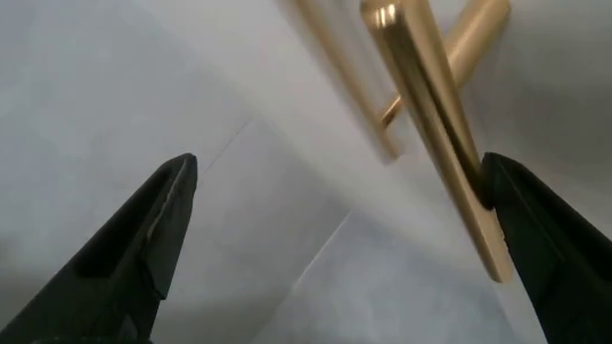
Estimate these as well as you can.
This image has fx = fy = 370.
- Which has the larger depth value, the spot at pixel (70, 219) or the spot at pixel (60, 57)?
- The spot at pixel (70, 219).
